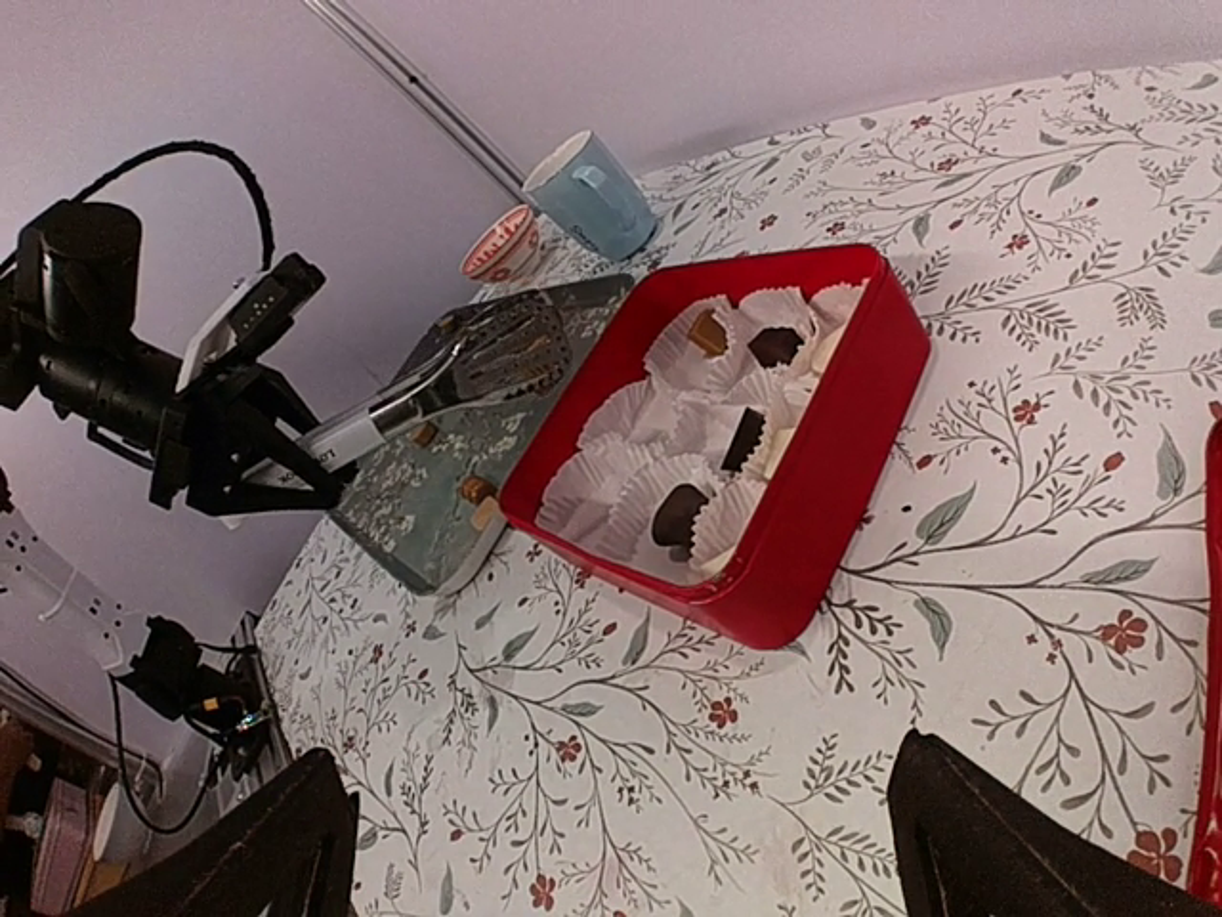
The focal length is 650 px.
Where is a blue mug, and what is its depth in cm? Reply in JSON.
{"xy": [579, 186], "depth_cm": 51.2}
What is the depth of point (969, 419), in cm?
25.6
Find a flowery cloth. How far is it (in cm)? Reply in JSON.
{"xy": [558, 749], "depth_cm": 30.3}
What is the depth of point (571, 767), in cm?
29.1
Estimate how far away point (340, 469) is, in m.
0.35
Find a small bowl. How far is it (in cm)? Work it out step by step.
Pixel: (506, 253)
Edge pixels: (479, 280), (536, 223)
Size in the image = sqrt((536 - 479)**2 + (280 - 223)**2) = 81 px
Actual size ~ 9.3 cm
Depth = focal length * actual size / size in the image = 650 * 9.3 / 81 = 74.6 cm
